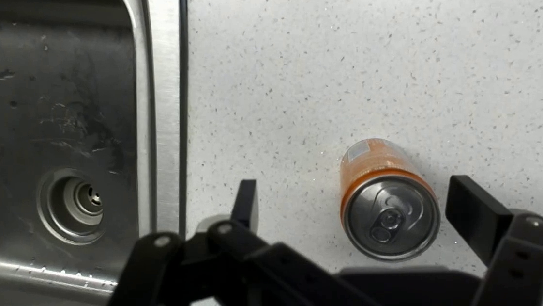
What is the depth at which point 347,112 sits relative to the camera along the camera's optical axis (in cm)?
29.4

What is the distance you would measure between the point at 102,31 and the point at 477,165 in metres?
0.44

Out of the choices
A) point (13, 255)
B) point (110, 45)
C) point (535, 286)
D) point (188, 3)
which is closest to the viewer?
point (535, 286)

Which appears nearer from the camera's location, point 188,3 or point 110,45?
point 188,3

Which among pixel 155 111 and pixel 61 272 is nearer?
pixel 155 111

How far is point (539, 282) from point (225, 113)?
26.2 centimetres

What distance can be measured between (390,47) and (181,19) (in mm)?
173

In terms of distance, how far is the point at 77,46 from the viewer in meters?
0.46

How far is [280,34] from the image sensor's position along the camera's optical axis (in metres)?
0.29

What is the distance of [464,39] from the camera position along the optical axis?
0.874ft

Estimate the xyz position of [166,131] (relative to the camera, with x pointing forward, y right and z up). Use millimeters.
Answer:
(323, -94, 20)

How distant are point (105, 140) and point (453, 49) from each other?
42.8cm

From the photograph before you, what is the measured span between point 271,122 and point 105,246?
1.186 ft

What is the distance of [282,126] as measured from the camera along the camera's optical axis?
30.6 cm

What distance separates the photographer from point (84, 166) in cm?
50.4

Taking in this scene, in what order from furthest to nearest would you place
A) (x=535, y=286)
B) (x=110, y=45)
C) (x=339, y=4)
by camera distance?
1. (x=110, y=45)
2. (x=339, y=4)
3. (x=535, y=286)

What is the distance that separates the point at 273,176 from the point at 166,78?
127 millimetres

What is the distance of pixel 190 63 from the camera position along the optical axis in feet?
1.02

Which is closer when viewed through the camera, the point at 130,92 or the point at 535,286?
the point at 535,286

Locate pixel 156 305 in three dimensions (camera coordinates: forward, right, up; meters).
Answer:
(0.085, -0.027, -0.036)

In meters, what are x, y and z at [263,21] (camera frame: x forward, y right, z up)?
(0.291, -0.007, 0.108)

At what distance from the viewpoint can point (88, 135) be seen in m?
0.49

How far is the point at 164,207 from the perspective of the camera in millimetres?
339
